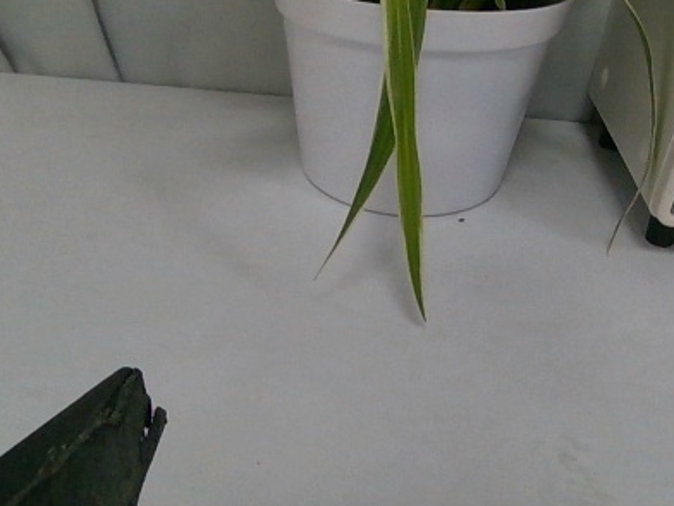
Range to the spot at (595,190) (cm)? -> 46.6
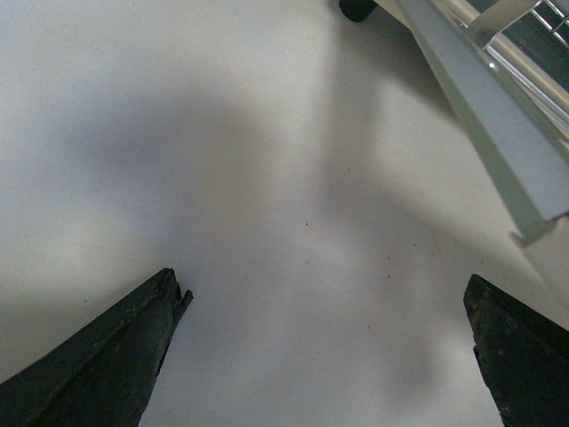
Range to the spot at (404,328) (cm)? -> 14.0
